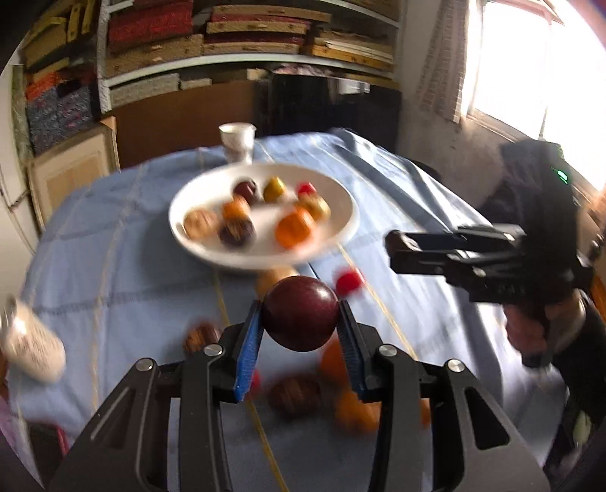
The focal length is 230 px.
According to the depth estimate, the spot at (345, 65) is 1.132 meters from the camera.
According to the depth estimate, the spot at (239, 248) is 0.268 meters from the camera.
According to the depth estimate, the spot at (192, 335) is 0.173 meters from the camera.
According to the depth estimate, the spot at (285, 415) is 0.140 meters from the camera.
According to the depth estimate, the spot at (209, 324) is 0.184 meters from the camera.
